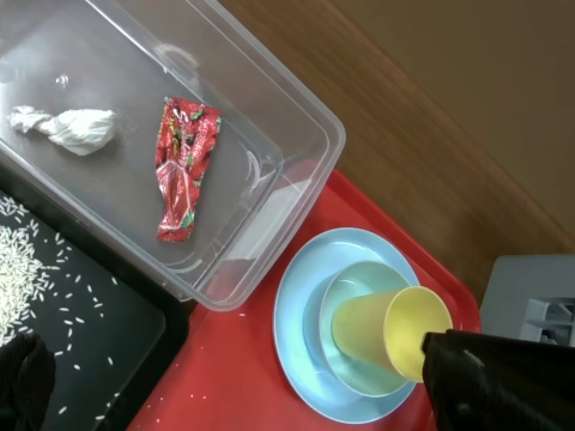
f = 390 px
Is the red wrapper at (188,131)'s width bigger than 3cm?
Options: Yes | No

Yes

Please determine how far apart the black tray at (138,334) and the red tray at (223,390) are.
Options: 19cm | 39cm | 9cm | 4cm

9cm

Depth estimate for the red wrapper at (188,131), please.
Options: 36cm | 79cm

36cm

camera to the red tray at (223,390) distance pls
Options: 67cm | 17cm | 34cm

34cm

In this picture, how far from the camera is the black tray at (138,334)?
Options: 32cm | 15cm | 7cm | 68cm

32cm

